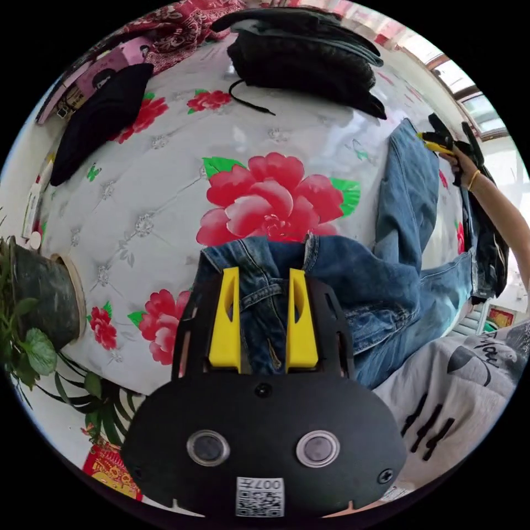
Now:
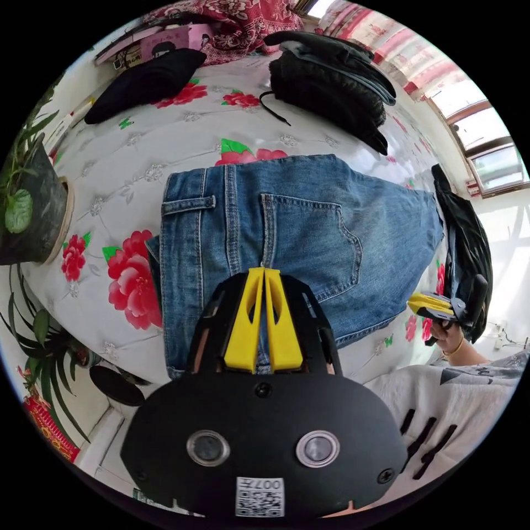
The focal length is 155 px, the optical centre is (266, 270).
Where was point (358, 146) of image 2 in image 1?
[353, 115]
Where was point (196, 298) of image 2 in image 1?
hidden
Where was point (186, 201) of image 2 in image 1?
moved
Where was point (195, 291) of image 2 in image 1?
hidden
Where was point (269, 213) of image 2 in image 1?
moved
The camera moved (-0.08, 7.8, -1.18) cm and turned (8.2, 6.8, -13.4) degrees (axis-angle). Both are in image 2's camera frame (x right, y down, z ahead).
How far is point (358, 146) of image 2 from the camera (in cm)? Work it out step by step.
Match in image 1: (353, 115)
Lens distortion: too large to triangulate
Depth ≈ 32.4 cm
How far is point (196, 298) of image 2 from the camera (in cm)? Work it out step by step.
Match in image 1: hidden, so can't triangulate
Depth ≈ 16.2 cm
